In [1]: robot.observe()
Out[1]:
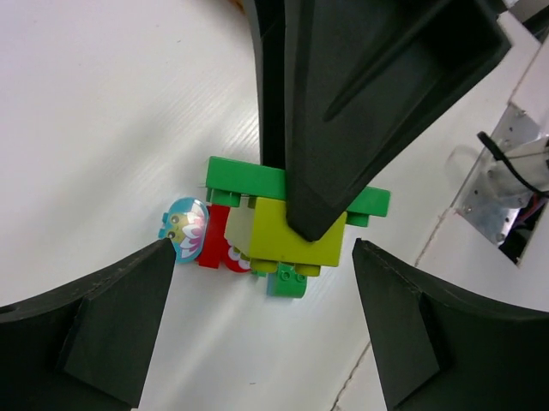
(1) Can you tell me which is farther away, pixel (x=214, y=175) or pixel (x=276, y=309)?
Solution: Pixel (x=276, y=309).
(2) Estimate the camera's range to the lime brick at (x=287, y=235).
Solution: 10.4 centimetres.
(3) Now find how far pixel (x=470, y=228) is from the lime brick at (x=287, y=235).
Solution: 42.0 centimetres.
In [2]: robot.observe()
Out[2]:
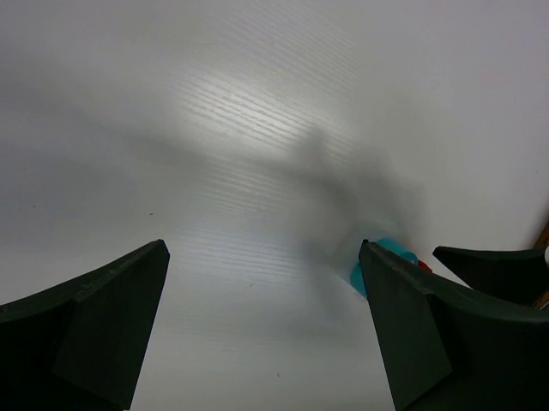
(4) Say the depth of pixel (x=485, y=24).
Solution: 29.8 centimetres.
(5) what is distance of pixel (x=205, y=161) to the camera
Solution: 24.1 centimetres.
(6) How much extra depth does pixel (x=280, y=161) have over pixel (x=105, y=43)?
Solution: 6.9 centimetres.
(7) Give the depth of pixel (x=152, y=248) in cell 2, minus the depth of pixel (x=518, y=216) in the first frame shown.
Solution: -32.9 centimetres.
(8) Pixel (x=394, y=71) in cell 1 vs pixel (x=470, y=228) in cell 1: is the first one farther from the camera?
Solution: No.
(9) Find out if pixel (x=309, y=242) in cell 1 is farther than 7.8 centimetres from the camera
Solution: Yes.
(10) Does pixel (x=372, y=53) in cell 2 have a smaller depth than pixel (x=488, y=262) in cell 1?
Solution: Yes.
